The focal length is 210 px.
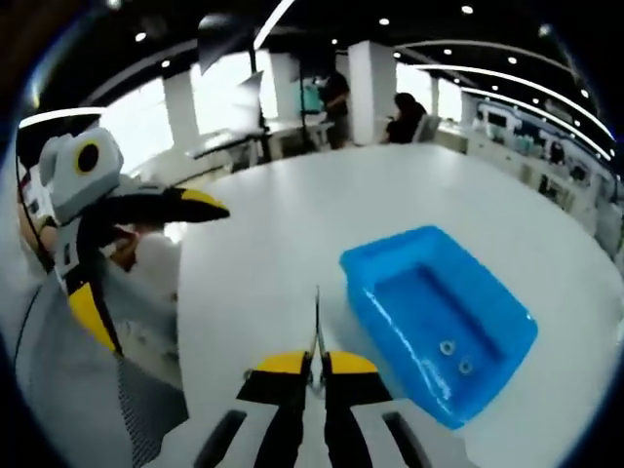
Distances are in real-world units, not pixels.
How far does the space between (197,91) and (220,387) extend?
430.1 cm

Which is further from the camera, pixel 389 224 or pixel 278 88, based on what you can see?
pixel 278 88

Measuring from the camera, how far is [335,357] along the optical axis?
94 mm

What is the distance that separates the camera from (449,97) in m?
3.392

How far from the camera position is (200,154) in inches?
21.43

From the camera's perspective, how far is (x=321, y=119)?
1.936 meters

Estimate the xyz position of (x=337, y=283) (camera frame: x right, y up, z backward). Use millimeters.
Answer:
(26, -37, -228)

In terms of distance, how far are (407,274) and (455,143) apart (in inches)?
135.55

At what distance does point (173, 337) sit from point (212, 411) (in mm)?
110

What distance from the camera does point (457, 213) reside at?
1.072 ft

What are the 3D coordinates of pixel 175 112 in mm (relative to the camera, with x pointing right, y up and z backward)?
(-2526, 2512, -2496)

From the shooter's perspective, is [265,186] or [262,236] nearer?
[262,236]

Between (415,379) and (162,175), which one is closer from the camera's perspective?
(415,379)

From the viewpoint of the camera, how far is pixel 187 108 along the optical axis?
2.567m

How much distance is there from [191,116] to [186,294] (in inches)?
161.11

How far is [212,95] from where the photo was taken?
2626 millimetres

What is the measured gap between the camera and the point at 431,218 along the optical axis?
1.037 feet
